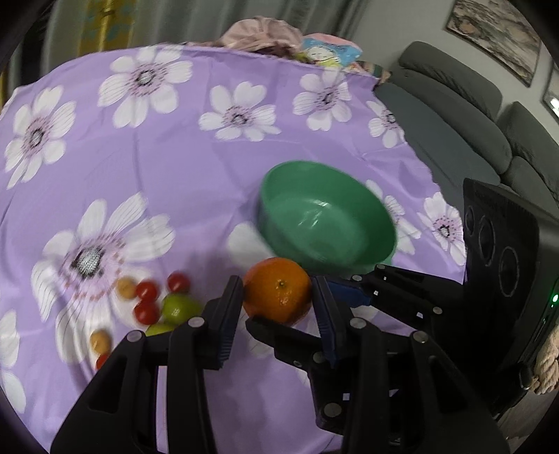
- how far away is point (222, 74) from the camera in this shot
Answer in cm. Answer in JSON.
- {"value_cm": 47.1}
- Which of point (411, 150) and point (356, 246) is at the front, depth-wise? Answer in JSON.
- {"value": "point (356, 246)"}
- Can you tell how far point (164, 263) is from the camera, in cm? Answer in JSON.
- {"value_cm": 23.0}
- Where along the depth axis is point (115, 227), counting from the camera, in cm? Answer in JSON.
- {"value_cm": 23.4}
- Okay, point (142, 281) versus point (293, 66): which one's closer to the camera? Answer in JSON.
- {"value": "point (142, 281)"}
